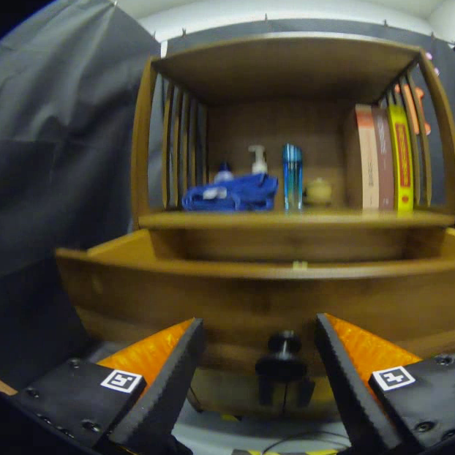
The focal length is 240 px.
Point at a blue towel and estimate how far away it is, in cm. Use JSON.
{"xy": [250, 189], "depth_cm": 48.4}
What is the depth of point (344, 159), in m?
0.661
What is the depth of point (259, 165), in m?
0.664
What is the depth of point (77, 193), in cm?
67.5
